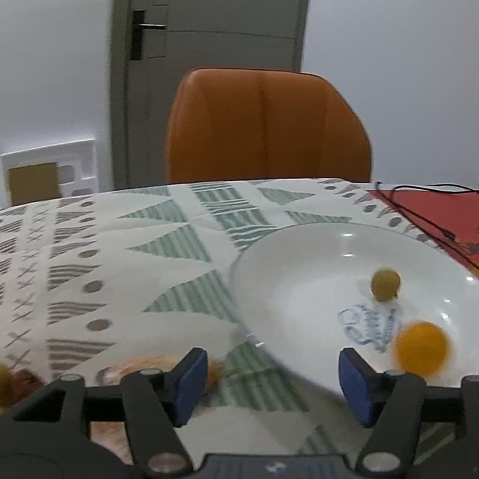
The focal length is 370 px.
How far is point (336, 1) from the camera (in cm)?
120.9
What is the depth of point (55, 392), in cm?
8.0
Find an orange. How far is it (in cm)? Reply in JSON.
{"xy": [421, 345], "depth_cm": 21.0}
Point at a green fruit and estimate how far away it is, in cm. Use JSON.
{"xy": [386, 281], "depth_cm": 28.3}
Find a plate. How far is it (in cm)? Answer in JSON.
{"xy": [302, 285], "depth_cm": 29.2}
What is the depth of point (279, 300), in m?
0.270
